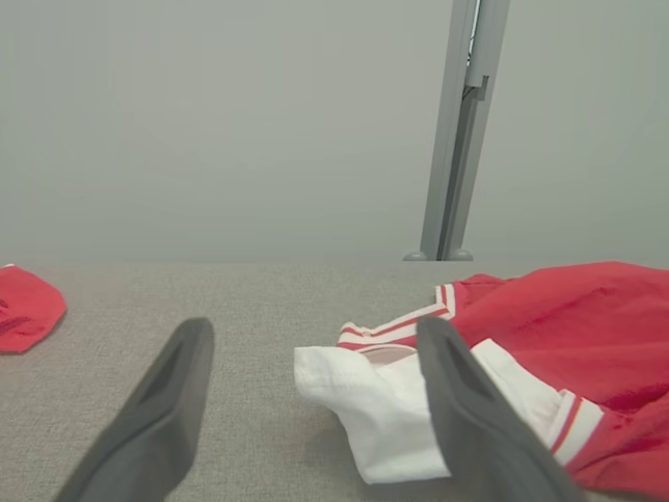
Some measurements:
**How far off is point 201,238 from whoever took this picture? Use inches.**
30.8

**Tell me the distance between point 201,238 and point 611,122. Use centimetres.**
62.6

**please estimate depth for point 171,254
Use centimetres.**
79.0

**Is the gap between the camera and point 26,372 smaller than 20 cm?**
No.

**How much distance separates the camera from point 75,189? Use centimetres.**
73.8

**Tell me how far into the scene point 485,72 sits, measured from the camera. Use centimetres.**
72.1

